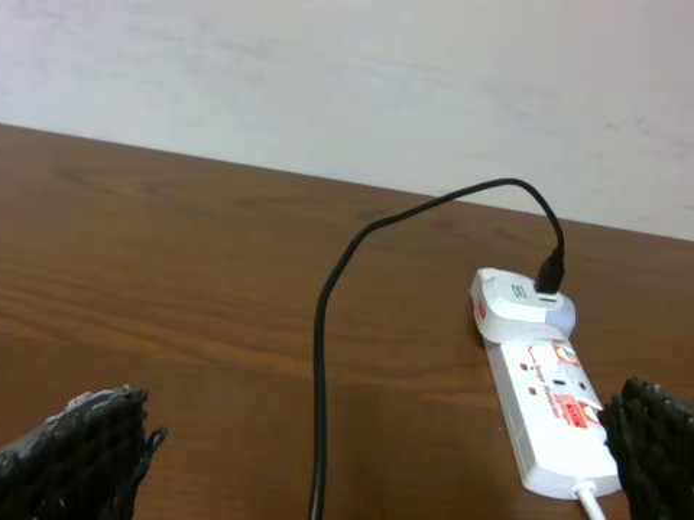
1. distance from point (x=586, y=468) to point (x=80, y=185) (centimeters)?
53.3 centimeters
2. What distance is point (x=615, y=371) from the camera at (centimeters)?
37.3 centimeters
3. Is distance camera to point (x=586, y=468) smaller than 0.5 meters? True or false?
True
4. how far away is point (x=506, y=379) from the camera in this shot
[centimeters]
32.1 centimeters
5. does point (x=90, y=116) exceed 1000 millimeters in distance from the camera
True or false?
False
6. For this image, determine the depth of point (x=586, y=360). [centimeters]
38.1 centimeters
